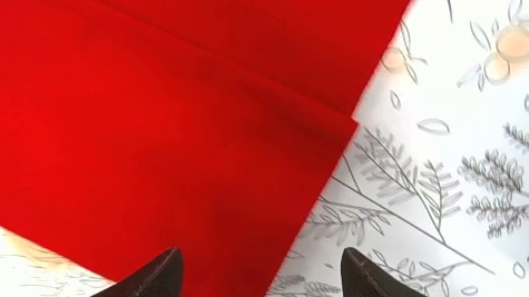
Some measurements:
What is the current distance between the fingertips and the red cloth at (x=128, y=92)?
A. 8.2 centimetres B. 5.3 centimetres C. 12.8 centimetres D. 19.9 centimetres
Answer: A
